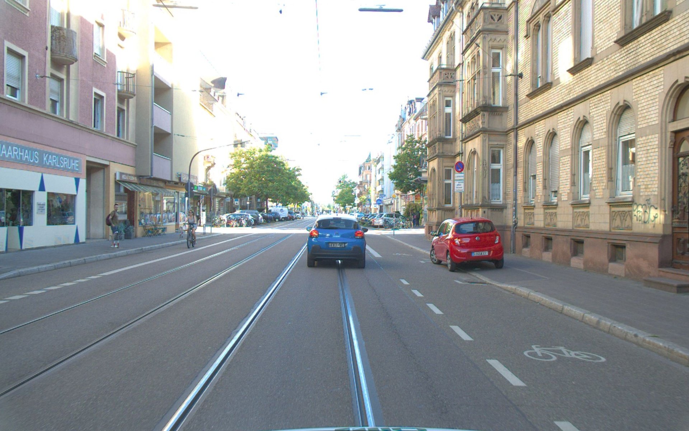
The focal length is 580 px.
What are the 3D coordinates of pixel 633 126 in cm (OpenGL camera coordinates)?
(681, 195, -1390)

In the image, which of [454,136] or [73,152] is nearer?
[73,152]

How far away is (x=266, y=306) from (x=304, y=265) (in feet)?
24.2

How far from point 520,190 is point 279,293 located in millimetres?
13230

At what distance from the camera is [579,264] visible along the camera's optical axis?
16216mm

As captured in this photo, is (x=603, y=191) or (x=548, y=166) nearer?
(x=603, y=191)

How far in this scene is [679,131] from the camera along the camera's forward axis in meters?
12.1

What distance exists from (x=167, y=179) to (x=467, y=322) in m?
30.9

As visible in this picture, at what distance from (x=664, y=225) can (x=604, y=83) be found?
168 inches

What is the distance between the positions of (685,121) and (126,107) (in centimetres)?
2755

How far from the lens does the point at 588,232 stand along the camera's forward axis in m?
15.8

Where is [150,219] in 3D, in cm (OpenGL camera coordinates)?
(-1200, -42, -3476)

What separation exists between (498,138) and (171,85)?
22.8m

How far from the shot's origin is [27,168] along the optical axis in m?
20.6

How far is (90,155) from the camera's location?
26191 mm

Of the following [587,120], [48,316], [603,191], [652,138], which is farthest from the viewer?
[587,120]

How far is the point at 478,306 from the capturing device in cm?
1007

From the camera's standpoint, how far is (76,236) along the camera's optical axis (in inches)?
975

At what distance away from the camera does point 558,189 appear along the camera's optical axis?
18497 mm

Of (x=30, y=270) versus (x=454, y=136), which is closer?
(x=30, y=270)

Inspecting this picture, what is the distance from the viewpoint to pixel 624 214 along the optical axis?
14036 millimetres

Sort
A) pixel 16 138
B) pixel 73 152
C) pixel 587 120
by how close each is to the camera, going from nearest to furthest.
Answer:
pixel 587 120, pixel 16 138, pixel 73 152

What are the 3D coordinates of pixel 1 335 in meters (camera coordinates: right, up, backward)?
(-4.35, -1.47, -7.24)
